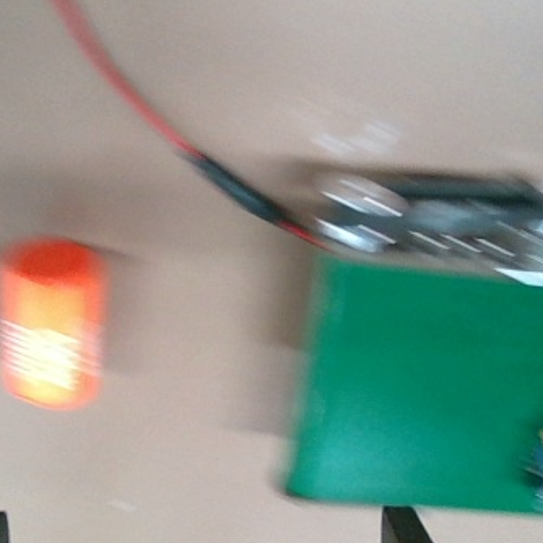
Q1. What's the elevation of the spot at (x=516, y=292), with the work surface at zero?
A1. around 0.070 metres

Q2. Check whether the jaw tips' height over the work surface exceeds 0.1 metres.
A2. yep

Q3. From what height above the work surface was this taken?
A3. around 0.305 metres

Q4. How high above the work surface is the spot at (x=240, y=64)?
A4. around 0.000 metres

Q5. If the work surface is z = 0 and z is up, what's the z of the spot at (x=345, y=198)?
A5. around 0.064 metres

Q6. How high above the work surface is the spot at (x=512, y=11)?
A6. around 0.000 metres

